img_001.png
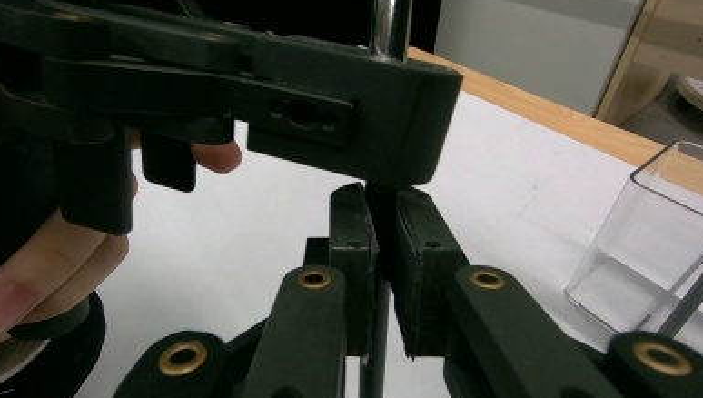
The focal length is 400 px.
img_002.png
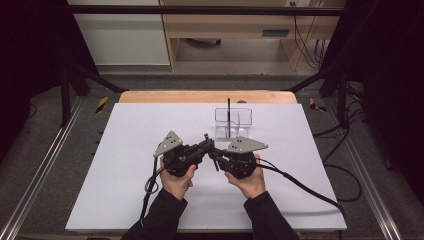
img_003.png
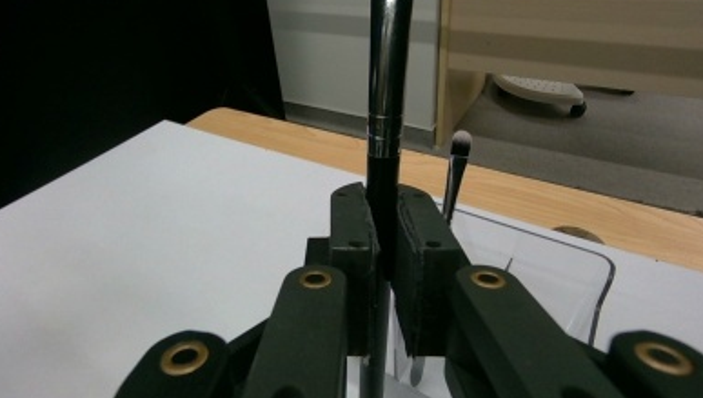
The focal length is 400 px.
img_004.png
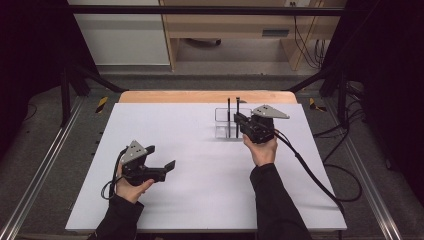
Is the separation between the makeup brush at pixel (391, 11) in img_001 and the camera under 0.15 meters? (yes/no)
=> yes
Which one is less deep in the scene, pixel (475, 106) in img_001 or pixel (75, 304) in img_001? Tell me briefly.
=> pixel (75, 304) in img_001
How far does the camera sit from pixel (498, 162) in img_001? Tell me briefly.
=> Estimated at 0.379 meters.
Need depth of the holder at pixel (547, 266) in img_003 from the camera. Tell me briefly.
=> 0.207 meters from the camera.
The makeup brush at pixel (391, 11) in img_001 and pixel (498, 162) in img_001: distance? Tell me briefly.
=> Looks like 0.321 meters.
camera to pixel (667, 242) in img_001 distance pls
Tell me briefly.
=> Depth: 0.199 meters.
